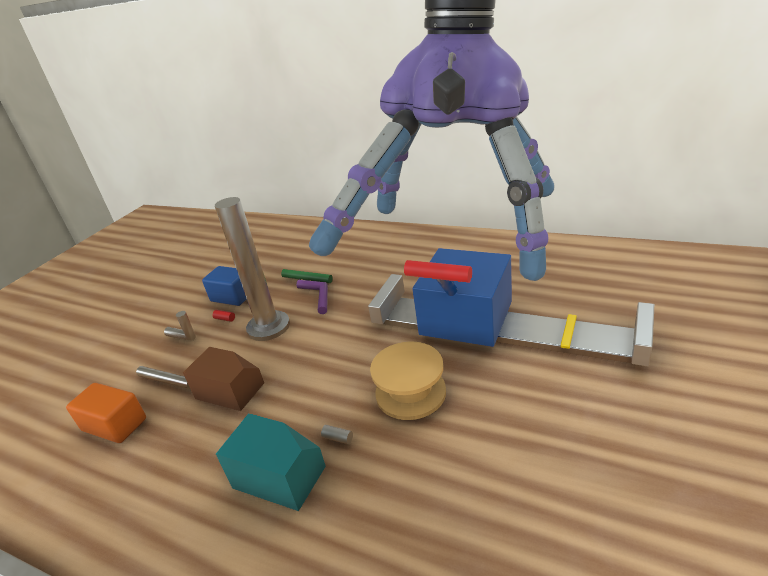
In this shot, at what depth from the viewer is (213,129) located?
155.7cm

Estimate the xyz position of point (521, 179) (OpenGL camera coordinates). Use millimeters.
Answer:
(114, 90, -438)

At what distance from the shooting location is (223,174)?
64.61 inches

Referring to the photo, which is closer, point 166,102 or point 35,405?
point 35,405

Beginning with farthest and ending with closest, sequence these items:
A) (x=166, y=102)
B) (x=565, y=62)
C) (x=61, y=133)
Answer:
(x=61, y=133) → (x=166, y=102) → (x=565, y=62)

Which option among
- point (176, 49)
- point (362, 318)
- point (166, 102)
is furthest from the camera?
point (166, 102)

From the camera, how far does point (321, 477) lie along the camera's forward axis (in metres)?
0.595

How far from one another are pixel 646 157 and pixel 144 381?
1056 millimetres

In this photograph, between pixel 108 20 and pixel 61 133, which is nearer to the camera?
pixel 108 20

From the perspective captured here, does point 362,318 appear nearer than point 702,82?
Yes

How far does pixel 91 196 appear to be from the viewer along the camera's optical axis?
2.721m

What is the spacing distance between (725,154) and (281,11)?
103.2 centimetres

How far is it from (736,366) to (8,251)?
3140mm

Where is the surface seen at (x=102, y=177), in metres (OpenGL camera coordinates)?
(-1.006, 0.395, -1.888)

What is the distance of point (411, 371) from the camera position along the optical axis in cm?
63.0

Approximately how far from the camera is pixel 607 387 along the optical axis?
0.644m

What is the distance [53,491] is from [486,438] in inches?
20.46

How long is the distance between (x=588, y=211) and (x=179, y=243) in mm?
936

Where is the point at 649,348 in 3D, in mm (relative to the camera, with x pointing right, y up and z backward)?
(317, -72, -631)

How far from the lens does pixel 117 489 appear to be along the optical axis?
622 mm

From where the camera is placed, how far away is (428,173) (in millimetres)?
1350

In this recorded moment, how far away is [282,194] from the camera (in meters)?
1.589

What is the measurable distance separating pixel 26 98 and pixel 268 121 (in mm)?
1778
